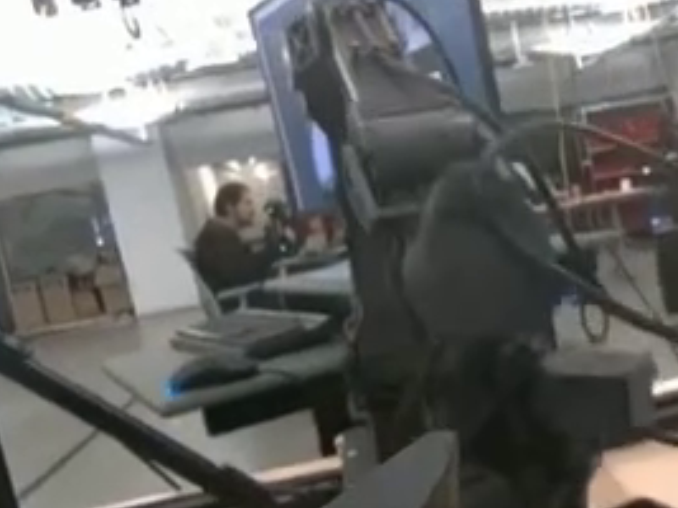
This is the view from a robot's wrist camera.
Q: Who's closer to the camera, the surface at [24, 295] or the surface at [676, 389]?
A: The surface at [676, 389].
Q: How big is the depth gap between the surface at [646, 196] and the surface at [227, 341]?
A: Approximately 3.29 m.
Q: Figure out the depth difference between the surface at [326, 331] and the closer surface at [552, 466]
A: Approximately 0.92 m.
Q: Could you tell me how far apart the surface at [676, 389] and the surface at [24, 295] really are?
A: Approximately 4.19 m.
Q: More than 0.85 m between the camera and the surface at [336, 344]?
A: Yes.
